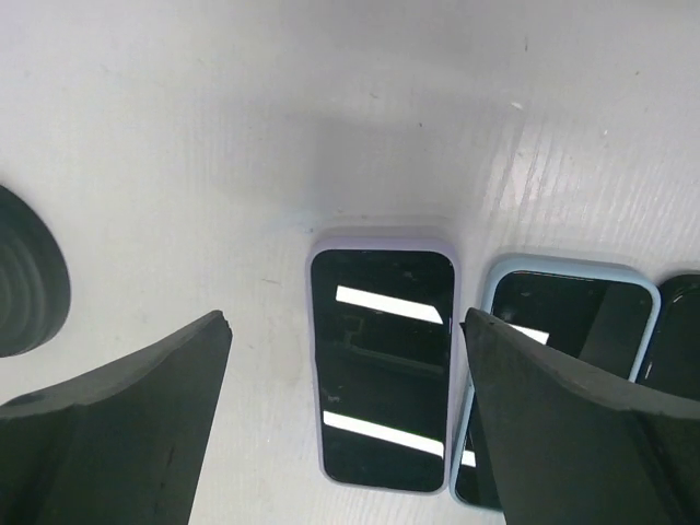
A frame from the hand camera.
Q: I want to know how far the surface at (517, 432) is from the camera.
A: 4.0 inches.
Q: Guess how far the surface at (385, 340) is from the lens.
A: 8.5 inches.
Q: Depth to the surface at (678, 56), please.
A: 6.6 inches.
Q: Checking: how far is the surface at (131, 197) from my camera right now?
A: 8.7 inches.
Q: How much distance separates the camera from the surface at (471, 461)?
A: 9.3 inches.
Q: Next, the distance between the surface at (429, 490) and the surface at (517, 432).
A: 6.5 inches.
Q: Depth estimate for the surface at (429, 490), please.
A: 9.6 inches.
